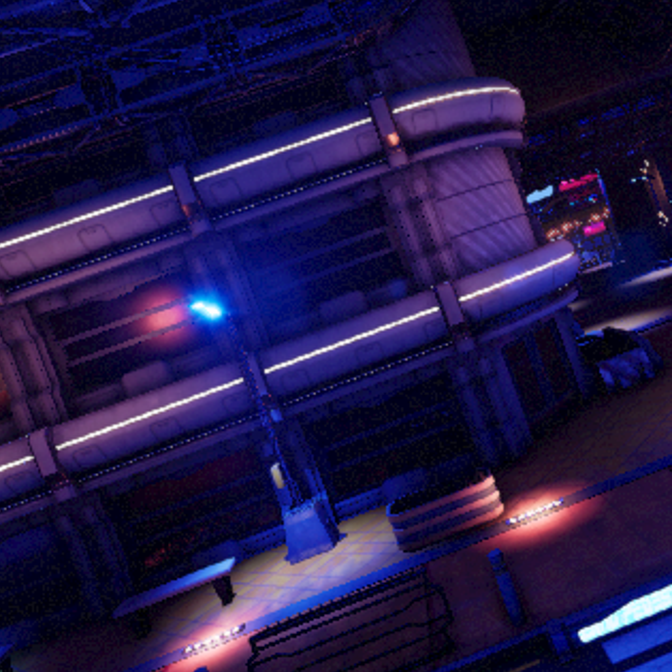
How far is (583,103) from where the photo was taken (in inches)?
1004

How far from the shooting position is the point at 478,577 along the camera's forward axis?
1161 centimetres

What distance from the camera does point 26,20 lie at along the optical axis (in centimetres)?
960

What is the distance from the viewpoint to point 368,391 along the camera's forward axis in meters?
17.4

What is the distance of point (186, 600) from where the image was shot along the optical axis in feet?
54.7

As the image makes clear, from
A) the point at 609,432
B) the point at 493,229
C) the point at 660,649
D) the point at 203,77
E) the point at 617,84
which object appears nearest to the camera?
the point at 660,649

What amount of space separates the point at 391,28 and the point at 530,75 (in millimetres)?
12123

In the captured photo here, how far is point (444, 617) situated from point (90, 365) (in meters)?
11.6

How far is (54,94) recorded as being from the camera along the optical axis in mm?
14223

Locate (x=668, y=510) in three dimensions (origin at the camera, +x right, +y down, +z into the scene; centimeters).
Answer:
(560, 292, 1089)

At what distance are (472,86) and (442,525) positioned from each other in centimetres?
1030

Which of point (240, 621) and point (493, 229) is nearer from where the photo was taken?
point (240, 621)

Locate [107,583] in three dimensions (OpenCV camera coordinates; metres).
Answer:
(-5.19, 5.80, 17.93)

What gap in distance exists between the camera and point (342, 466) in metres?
17.6

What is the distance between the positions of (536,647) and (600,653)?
37.5 inches

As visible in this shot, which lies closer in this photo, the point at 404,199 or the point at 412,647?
the point at 412,647

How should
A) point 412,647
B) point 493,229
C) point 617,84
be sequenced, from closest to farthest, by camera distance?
point 412,647 → point 493,229 → point 617,84

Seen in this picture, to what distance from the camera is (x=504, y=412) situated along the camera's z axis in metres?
16.8

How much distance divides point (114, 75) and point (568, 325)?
1321cm

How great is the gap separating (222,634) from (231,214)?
29.1ft

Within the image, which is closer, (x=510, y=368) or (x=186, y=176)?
(x=186, y=176)

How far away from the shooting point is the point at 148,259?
1742 cm

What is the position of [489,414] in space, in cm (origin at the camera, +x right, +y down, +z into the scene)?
(396, 196, 1695)
